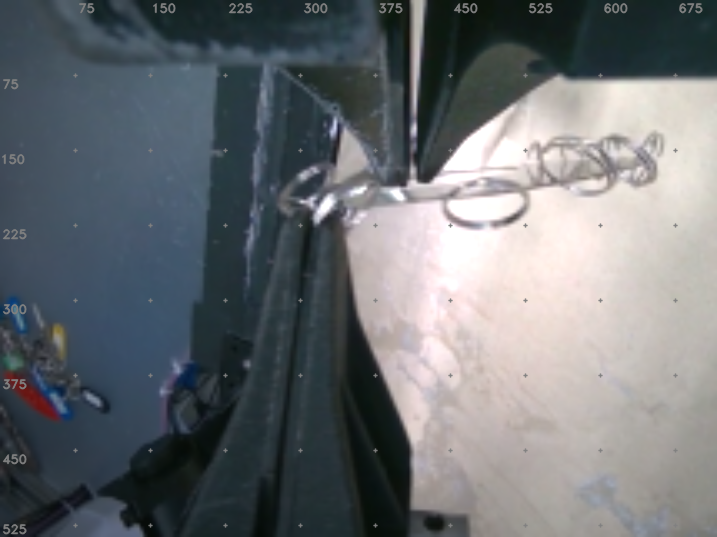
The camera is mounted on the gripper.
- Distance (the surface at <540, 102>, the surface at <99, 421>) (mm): 610
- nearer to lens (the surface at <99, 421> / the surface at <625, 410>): surface at <625, 410>
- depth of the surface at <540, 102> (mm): 316
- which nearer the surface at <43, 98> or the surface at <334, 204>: surface at <334, 204>
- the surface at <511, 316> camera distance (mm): 362
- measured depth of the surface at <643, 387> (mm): 331
